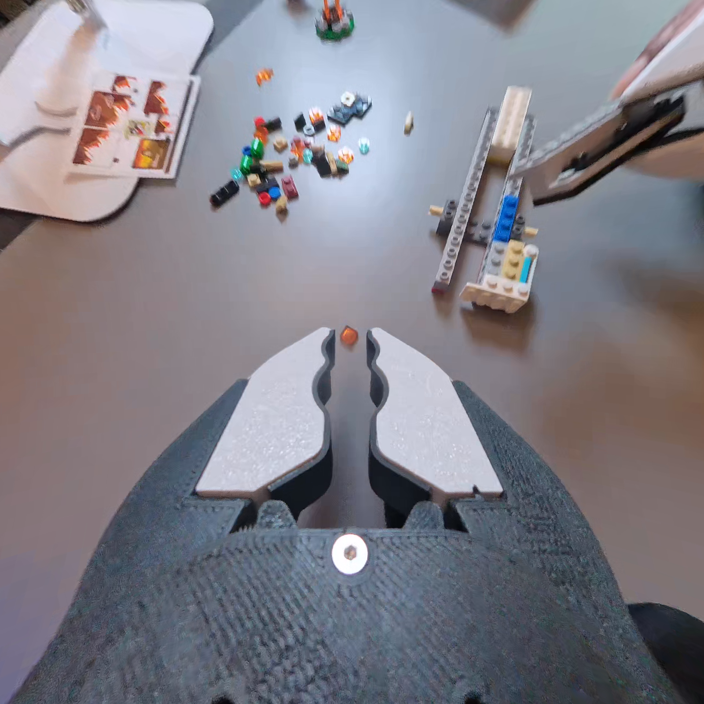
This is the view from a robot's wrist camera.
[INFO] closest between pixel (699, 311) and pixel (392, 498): Pixel (392, 498).
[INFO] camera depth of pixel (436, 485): 0.065 m.
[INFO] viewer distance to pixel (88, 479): 0.166 m.
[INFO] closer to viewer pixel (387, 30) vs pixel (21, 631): Pixel (21, 631).
